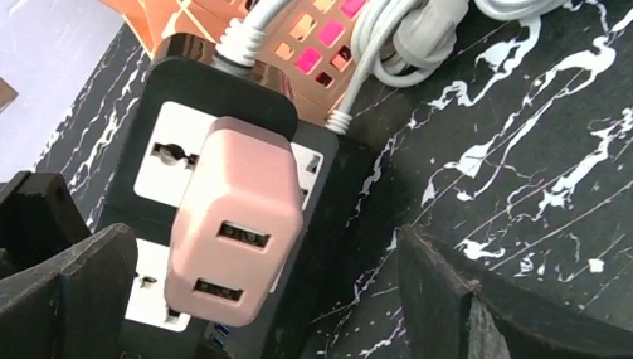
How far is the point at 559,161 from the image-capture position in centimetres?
27.0

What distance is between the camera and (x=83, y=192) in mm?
531

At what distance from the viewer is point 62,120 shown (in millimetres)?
604

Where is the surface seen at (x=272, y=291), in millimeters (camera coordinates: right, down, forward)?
(-25, 63, 306)

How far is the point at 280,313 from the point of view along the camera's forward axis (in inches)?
12.04

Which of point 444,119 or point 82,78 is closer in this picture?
point 444,119

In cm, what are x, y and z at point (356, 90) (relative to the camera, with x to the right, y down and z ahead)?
(2.3, -5.2, 31.6)

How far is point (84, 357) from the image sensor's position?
0.111 metres

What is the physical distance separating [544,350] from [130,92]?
518mm

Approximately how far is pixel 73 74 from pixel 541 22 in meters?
0.509

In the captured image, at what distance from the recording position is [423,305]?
12.2cm

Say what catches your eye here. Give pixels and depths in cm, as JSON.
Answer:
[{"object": "black socket strip", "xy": [272, 338], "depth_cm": 30.7}]

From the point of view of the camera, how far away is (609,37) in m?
0.272

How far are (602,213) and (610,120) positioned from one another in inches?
1.77

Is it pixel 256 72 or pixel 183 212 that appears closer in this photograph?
pixel 183 212

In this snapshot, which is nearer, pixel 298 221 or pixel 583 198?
pixel 298 221

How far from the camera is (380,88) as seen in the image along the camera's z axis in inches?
13.61

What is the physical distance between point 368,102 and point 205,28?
0.365 ft
